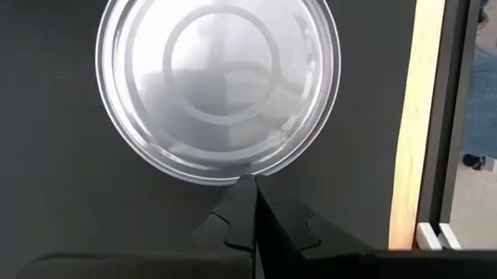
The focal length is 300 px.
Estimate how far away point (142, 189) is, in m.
0.14
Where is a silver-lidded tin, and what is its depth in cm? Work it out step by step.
Pixel: (218, 70)
Edge pixels: (96, 76), (338, 76)
Span in the image = 338 - 96 = 242 px
True span ≈ 10.6 cm
Distance = focal length × true span / span in the image = 300 × 10.6 / 242 = 13.1 cm
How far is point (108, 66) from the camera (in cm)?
12.7
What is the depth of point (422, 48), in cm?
15.1
